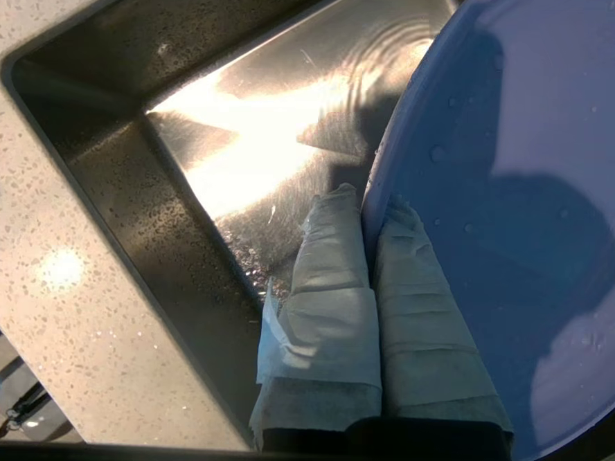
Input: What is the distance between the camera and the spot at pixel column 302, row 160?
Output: 0.527 m, roughly.
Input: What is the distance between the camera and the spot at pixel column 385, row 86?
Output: 0.514 m, roughly.
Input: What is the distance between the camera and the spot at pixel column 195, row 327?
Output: 0.358 m, roughly.
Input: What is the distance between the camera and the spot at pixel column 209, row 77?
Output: 0.507 m, roughly.
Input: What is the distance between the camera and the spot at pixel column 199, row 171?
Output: 0.523 m, roughly.
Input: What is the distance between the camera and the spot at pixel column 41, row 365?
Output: 0.321 m, roughly.
